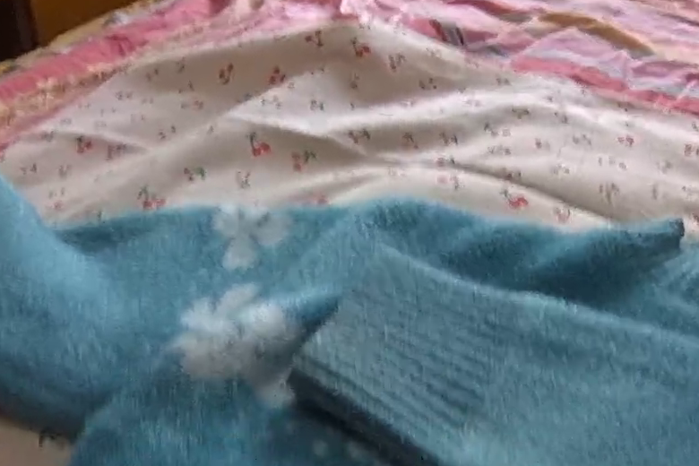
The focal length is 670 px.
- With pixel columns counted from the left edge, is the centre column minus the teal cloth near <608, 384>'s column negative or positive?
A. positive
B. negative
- B. negative
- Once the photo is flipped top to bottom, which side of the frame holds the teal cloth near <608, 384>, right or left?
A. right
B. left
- A. right
